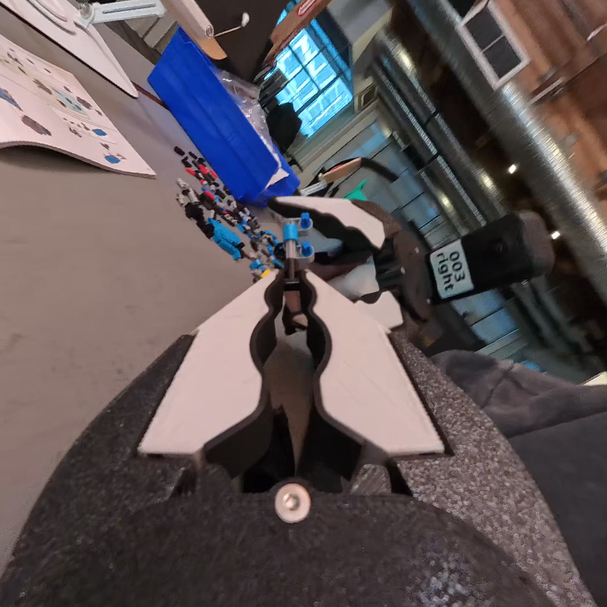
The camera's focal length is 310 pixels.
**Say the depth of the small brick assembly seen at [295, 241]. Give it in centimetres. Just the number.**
15.7

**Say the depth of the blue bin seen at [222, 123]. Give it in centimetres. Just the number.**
52.8

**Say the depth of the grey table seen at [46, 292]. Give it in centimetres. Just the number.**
15.7

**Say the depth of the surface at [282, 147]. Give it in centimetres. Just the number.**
327.0

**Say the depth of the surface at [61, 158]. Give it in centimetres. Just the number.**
22.8

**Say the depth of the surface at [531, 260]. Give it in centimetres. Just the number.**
19.6

